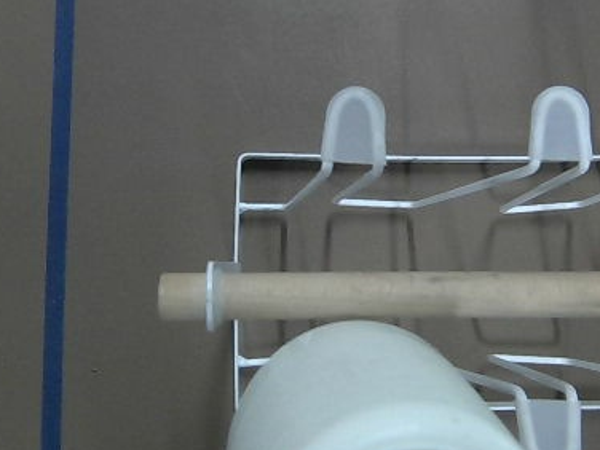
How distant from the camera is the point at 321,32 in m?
0.392

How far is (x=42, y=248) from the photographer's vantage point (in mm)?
386

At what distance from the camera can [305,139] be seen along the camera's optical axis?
388 mm

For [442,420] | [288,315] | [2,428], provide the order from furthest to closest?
[2,428]
[288,315]
[442,420]

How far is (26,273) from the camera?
385 mm

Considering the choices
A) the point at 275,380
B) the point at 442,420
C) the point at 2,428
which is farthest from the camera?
the point at 2,428

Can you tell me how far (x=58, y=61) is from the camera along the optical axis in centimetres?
39.0

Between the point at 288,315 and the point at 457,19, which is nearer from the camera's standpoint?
the point at 288,315

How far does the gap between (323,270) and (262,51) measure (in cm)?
12.1

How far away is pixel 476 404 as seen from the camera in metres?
0.159

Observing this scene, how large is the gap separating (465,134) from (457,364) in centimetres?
12.1

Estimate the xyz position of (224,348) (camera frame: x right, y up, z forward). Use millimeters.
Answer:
(-39, -63, 384)

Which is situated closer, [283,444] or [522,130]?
[283,444]

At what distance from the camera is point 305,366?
17.9cm

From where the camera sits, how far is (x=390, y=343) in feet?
0.593

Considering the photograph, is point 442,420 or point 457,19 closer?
point 442,420

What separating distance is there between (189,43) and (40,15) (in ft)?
0.260

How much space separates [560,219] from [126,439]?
251 millimetres

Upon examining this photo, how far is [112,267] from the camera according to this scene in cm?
38.6

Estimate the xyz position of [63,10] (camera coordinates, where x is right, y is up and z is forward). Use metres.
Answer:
(-0.125, 0.114, 0.391)

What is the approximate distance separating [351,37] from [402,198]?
0.091 m

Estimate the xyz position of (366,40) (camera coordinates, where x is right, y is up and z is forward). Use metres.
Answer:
(0.036, 0.099, 0.392)
